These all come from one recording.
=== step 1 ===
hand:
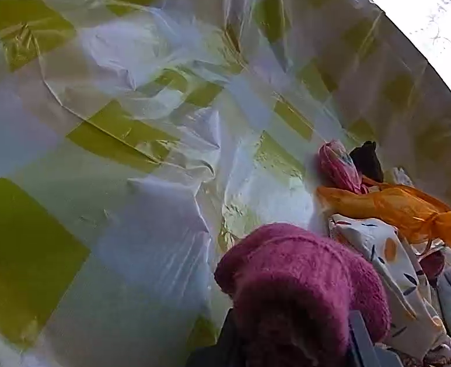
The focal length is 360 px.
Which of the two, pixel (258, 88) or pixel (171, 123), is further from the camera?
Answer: pixel (258, 88)
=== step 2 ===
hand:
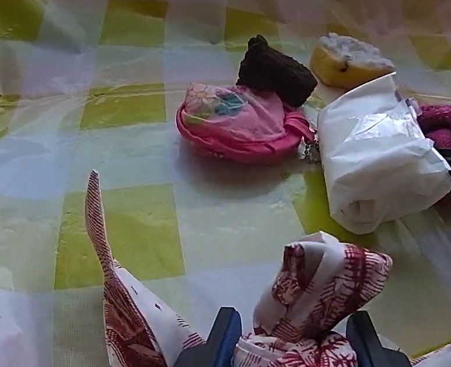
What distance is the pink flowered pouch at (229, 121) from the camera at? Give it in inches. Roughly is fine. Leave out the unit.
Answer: 7
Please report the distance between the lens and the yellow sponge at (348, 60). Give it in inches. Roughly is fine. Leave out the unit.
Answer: 10
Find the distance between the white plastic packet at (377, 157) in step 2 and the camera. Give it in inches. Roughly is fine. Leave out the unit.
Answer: 6
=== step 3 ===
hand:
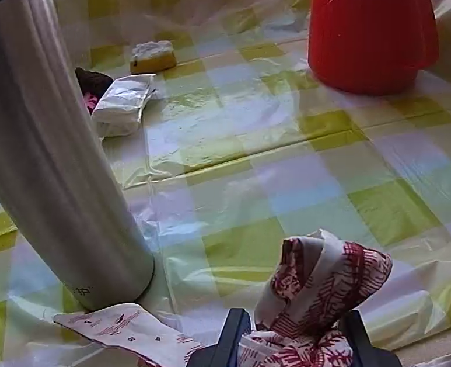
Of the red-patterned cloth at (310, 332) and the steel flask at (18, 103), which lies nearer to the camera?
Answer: red-patterned cloth
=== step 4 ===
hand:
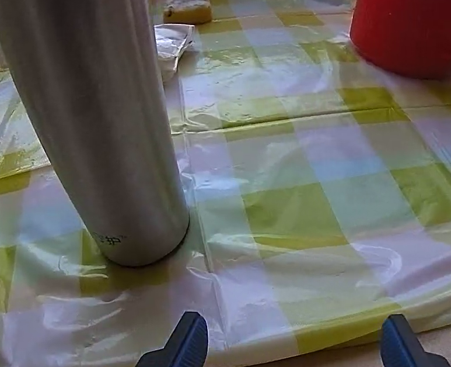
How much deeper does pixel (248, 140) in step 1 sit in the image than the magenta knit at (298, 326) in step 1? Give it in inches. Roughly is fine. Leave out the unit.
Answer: 9
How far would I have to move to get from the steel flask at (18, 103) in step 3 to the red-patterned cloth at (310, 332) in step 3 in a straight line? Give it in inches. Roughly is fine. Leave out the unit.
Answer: 5
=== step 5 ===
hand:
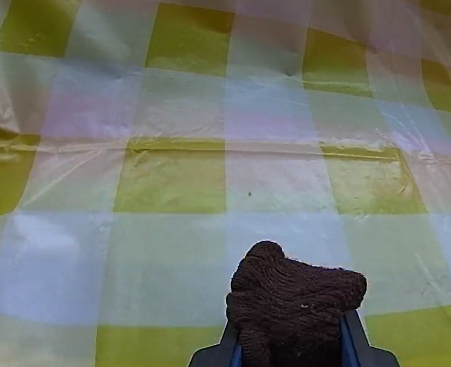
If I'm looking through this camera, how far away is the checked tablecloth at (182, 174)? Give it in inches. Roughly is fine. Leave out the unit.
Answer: 7
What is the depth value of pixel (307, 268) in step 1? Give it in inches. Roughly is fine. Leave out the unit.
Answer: 4
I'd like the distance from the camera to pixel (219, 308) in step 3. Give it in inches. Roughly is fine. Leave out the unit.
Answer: 8
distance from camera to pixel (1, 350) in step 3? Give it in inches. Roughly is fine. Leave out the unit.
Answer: 8
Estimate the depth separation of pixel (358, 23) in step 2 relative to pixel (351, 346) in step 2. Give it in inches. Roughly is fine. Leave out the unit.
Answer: 11
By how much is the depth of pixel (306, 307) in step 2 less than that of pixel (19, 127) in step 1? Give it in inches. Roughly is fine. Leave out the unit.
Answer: 3
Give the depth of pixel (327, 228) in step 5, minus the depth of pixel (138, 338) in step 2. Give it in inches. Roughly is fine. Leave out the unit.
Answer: 3
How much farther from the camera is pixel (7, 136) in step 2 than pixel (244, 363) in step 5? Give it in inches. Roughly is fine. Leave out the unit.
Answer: 4
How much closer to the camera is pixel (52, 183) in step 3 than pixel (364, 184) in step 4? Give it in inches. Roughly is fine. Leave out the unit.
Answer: 4
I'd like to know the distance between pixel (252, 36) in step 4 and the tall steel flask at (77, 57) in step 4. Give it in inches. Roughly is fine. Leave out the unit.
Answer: 13
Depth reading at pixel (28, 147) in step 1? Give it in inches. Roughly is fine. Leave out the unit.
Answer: 7
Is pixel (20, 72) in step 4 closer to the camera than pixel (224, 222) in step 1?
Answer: Yes
